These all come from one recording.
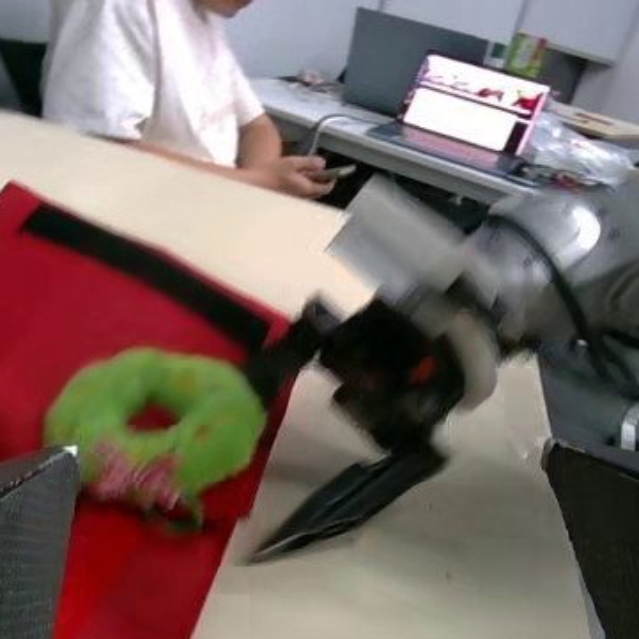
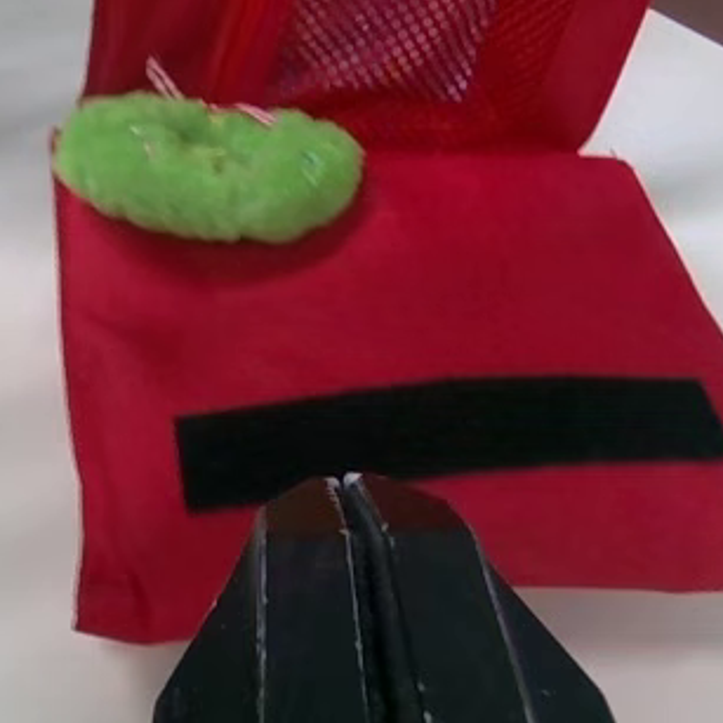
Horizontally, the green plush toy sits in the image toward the left.
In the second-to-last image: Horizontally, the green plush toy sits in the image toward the left.
